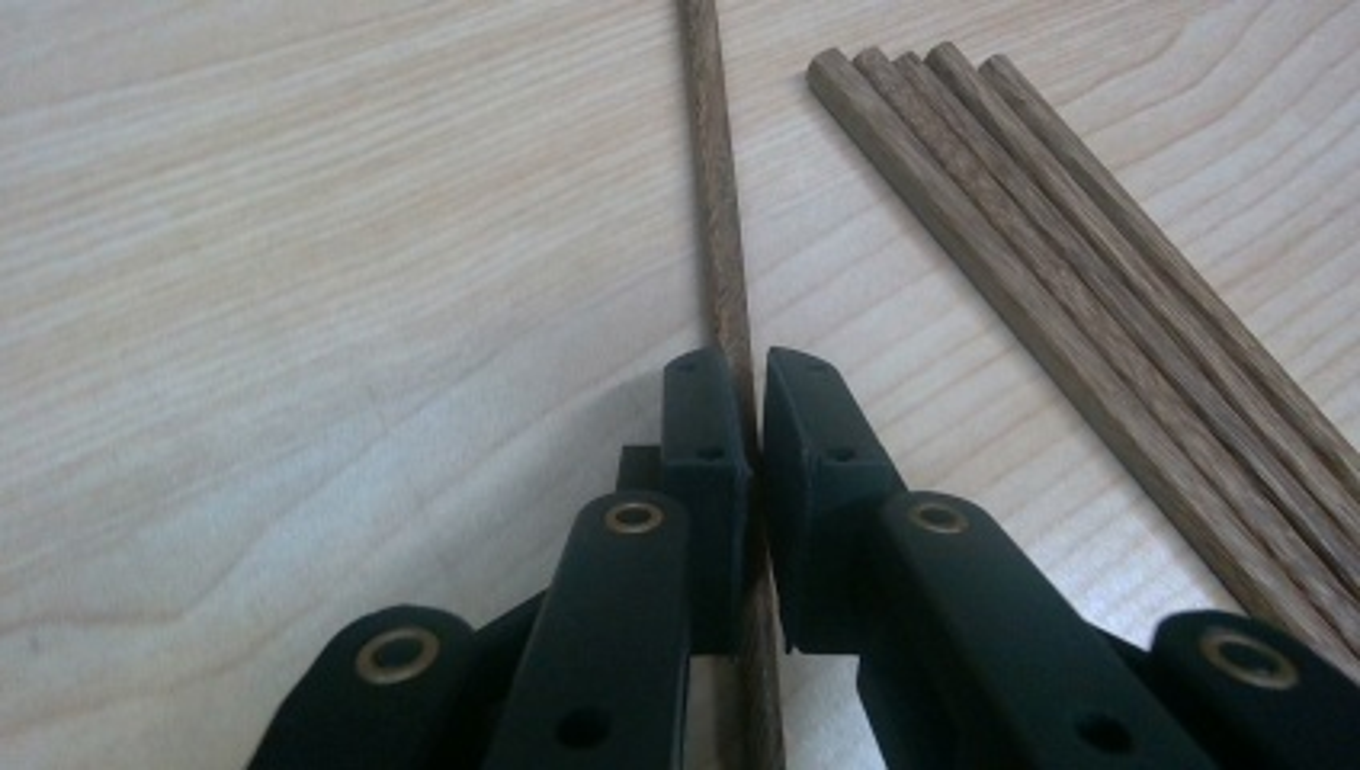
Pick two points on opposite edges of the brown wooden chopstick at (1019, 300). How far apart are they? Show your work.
Actual span ≈ 12.6 cm
Edge pixels: (814, 60), (1312, 643)
Apparent span = √((1312 - 814)² + (643 - 60)²) = 767 px
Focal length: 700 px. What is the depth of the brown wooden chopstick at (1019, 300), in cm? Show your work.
Distance from the camera = focal length · actual span / apparent span = 700 · 12.6 / 767 = 11.5 cm
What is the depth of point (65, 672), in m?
0.096
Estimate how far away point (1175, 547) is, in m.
0.112
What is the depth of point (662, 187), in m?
0.130
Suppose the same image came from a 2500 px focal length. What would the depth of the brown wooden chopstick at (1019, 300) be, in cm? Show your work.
Distance from the camera = focal length · actual span / apparent span = 2500 · 12.6 / 767 = 41.1 cm
